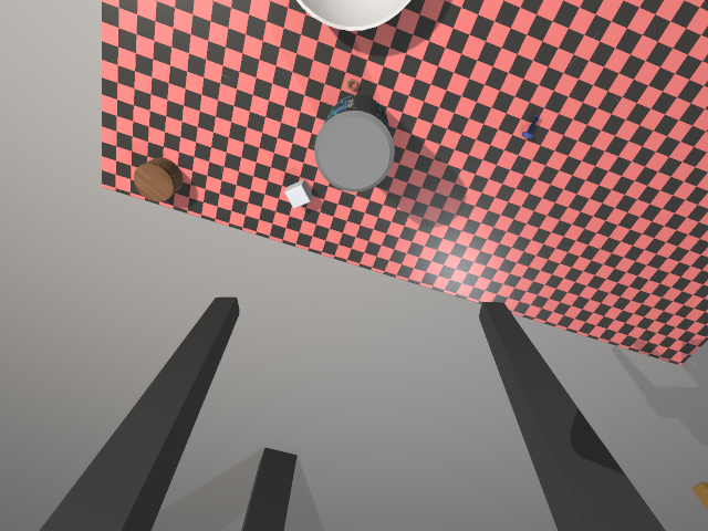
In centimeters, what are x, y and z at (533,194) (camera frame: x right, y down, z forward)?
(21.1, -8.4, 44.7)

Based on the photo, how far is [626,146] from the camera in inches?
16.43

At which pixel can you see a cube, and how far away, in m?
(299, 194), 0.434 m

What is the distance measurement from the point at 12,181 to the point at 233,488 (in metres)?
1.998

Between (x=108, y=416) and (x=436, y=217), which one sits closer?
(x=436, y=217)

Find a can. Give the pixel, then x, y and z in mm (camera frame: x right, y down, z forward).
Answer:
(355, 144), at (1, -97, 307)

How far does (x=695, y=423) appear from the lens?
1924 millimetres

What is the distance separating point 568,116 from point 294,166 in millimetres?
300

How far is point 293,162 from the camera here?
1.438 ft

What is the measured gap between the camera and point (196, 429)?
6.843 ft

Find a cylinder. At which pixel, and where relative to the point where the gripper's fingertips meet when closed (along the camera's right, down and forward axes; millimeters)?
(158, 179), offset (-220, -110, 291)

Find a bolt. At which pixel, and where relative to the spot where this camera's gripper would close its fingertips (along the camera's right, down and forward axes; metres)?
(529, 131), offset (0.184, -0.157, 0.270)

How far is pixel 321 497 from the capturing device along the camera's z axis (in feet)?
7.777

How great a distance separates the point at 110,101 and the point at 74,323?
172.3cm

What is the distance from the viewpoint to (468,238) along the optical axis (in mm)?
479

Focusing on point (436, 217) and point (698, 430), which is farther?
point (698, 430)

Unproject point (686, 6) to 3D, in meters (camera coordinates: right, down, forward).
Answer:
(0.308, -0.240, 0.354)

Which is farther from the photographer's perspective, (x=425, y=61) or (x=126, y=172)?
(x=126, y=172)

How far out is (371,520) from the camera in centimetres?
248.4

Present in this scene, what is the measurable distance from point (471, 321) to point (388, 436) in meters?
0.852

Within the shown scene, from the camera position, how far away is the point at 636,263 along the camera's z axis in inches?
19.22
